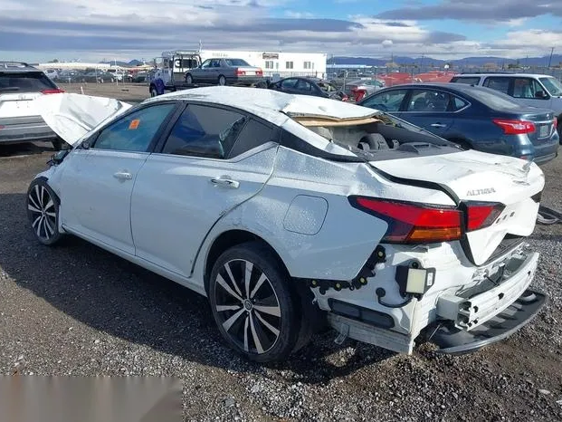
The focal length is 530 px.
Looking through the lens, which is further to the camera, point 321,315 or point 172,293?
point 172,293

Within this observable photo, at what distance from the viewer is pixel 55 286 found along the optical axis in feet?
15.0

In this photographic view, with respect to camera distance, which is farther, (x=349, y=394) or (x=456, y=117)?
(x=456, y=117)

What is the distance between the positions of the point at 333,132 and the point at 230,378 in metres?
1.81

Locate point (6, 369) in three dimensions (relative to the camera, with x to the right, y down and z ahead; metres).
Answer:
(-1.70, 0.98, 3.29)

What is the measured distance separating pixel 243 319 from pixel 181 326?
694 mm

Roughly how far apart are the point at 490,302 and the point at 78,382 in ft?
8.06

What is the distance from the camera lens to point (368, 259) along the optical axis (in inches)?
108

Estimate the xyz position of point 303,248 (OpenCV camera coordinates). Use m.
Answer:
(0.13, 0.21, 2.94)

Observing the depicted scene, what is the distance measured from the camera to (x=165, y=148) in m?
4.01

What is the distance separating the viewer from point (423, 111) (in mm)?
8674

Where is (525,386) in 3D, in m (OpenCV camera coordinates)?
(1.48, 1.06, 3.20)

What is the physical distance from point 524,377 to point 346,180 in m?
1.70

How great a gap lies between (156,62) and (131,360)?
3921cm

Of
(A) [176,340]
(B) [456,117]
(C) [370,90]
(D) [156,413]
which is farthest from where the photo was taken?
(C) [370,90]

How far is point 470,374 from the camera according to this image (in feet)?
10.9

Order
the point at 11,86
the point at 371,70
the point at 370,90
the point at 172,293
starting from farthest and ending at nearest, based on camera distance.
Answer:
the point at 371,70 → the point at 370,90 → the point at 11,86 → the point at 172,293

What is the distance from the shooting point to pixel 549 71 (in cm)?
2625

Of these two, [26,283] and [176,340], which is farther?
[26,283]

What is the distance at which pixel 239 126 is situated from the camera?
359 cm

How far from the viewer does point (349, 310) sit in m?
2.88

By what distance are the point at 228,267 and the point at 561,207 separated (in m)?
5.91

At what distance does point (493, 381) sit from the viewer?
3238 mm
